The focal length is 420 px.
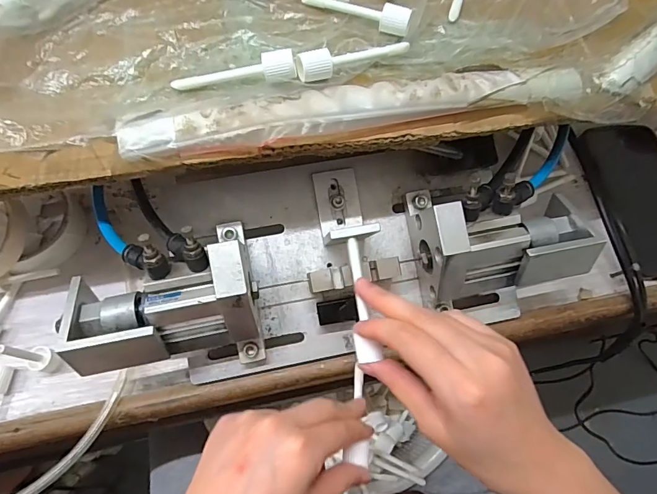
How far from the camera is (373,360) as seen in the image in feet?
0.883

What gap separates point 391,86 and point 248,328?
18.9 centimetres

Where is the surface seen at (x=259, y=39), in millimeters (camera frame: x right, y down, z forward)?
(-49, -147, 298)

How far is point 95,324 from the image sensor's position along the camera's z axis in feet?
0.947

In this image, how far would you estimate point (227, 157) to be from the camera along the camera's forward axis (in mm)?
267

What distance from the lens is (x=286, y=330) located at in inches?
13.55

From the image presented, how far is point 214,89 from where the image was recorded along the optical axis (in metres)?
0.278

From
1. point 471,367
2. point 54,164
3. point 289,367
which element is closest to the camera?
point 471,367

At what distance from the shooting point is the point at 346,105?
0.267 metres

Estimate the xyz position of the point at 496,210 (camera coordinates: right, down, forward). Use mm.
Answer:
(123, -27, 310)

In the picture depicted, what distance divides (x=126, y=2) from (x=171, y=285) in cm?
21.6

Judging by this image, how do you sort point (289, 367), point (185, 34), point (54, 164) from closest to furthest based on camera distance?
point (54, 164)
point (185, 34)
point (289, 367)

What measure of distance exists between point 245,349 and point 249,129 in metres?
0.165

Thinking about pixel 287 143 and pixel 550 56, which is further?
pixel 550 56

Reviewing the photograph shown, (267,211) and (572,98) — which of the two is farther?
(267,211)

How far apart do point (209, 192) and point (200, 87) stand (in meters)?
0.099

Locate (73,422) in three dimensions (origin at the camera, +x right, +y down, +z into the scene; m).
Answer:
(-0.198, 0.136, 0.327)

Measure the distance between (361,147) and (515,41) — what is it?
0.141 m

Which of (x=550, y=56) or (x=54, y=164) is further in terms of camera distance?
(x=550, y=56)

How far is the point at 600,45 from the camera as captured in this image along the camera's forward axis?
1.019 feet

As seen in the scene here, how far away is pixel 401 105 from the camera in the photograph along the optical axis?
0.268m

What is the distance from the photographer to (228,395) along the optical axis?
1.122ft

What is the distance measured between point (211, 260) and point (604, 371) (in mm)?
1172
